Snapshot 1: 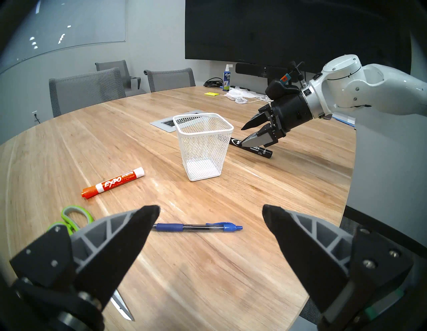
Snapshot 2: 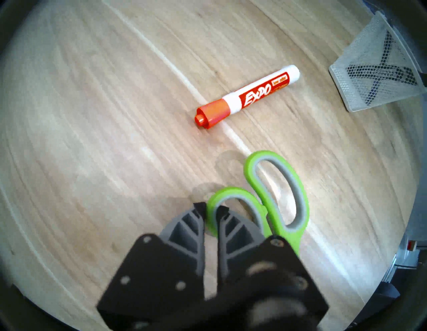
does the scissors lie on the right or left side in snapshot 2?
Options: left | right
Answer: right
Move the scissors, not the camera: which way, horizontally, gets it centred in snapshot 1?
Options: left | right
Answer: right
